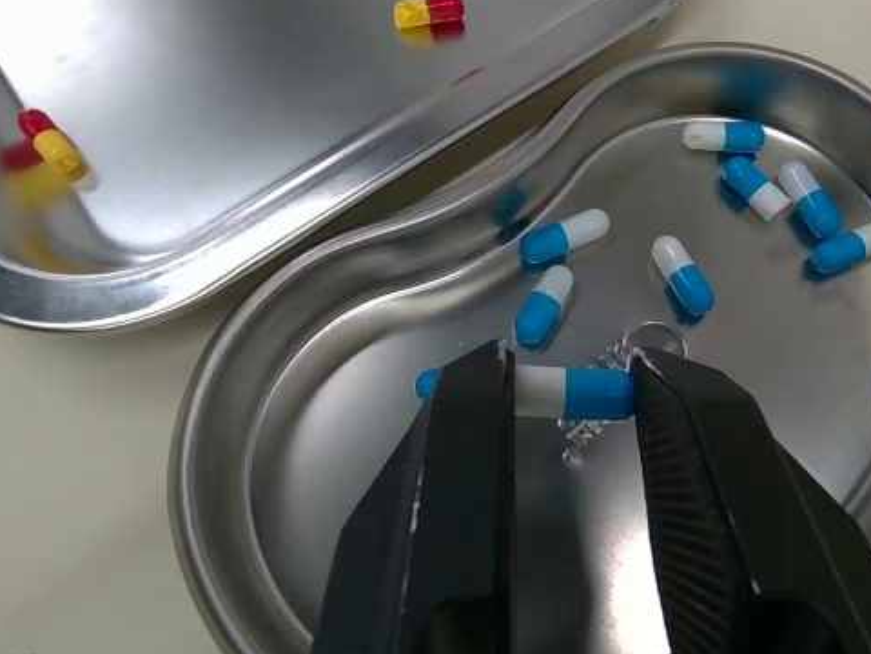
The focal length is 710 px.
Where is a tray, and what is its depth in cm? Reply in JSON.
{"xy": [302, 402], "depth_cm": 16.0}
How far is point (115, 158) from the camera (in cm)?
18.8
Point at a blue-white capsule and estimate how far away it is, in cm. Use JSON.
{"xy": [539, 315], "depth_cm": 16.1}
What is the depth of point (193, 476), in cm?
13.3
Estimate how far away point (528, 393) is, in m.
0.10
